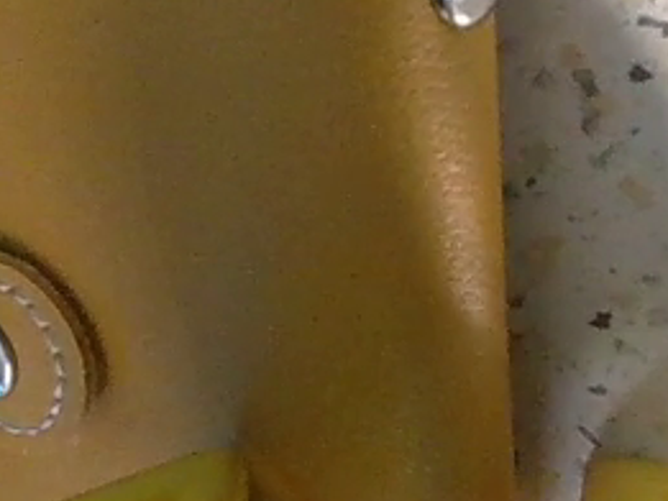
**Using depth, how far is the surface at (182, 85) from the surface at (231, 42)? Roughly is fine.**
6 mm

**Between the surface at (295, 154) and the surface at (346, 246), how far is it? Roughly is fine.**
8 mm

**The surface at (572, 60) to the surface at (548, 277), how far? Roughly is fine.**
20 mm

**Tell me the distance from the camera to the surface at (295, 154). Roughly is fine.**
72 mm

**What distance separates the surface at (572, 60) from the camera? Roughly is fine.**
77 mm

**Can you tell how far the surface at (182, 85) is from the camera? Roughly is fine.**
75 mm

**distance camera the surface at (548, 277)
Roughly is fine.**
86 mm

